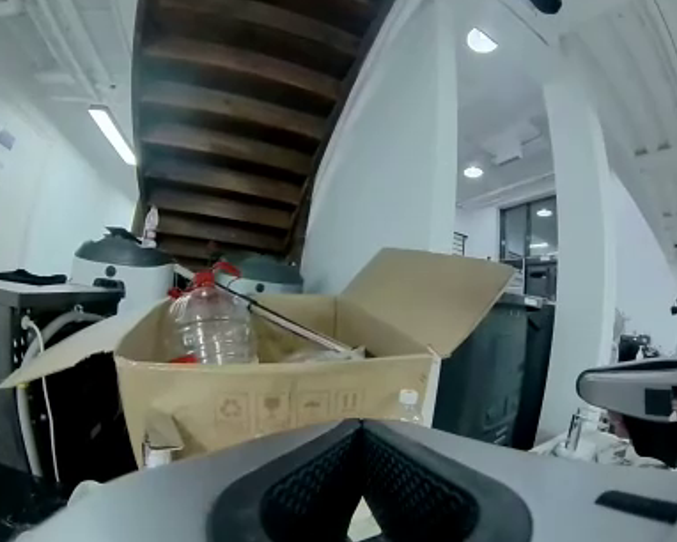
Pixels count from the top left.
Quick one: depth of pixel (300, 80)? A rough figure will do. 138 centimeters.
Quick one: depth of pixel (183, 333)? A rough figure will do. 60 centimeters.
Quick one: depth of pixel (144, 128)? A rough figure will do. 146 centimeters.
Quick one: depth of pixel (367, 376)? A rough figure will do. 41 centimeters.
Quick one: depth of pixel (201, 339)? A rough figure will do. 62 centimeters.
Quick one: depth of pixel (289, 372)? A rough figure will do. 38 centimeters.
